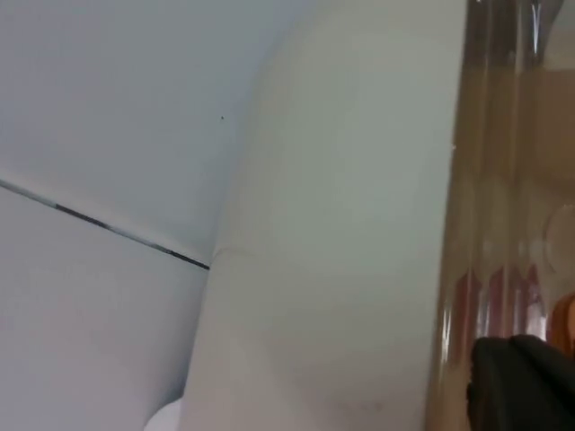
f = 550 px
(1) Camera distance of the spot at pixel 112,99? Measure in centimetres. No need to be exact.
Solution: 35
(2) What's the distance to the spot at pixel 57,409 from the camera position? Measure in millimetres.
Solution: 375
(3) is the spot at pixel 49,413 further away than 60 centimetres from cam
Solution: no
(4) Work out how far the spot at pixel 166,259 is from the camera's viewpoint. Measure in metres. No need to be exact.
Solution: 0.42
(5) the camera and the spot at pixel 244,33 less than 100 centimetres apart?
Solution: yes
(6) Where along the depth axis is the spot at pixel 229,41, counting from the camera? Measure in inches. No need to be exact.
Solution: 17
